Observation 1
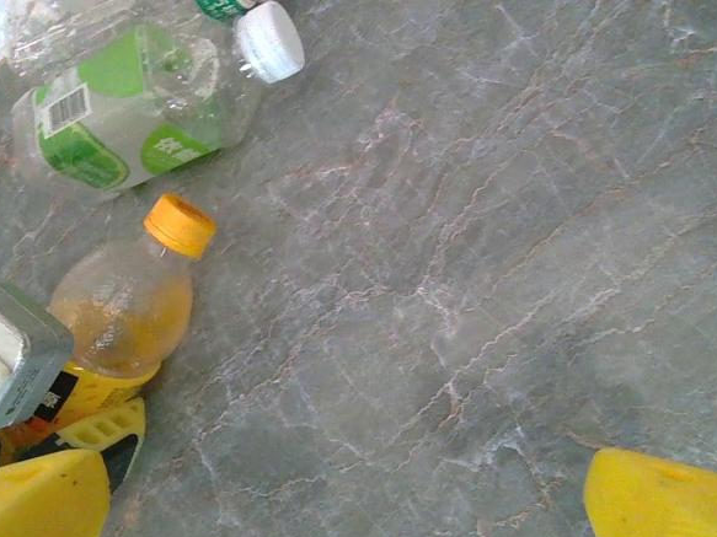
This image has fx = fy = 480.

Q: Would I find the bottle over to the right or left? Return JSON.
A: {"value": "left"}
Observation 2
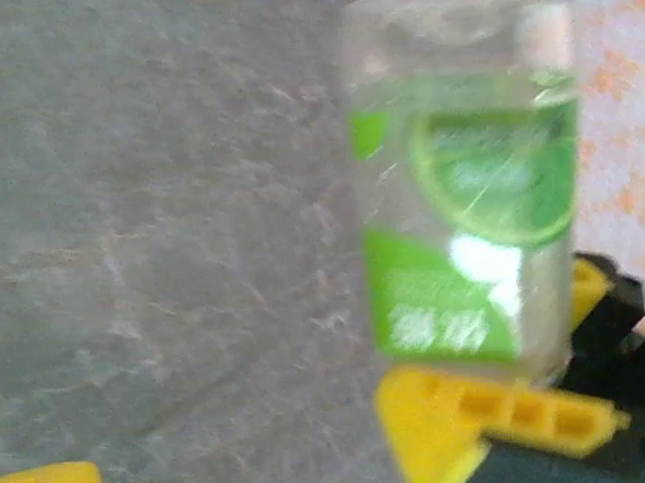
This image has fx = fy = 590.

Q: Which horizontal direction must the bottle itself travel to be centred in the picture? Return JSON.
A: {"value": "left"}
